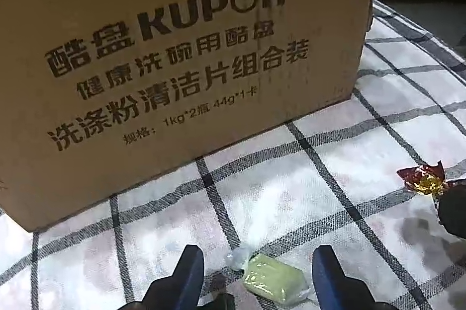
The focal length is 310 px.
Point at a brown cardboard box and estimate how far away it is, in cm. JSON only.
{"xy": [140, 22], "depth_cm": 9.9}
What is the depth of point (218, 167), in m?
0.174
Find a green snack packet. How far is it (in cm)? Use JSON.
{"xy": [273, 280], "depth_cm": 12.4}
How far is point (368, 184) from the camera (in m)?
0.163
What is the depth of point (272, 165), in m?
0.174
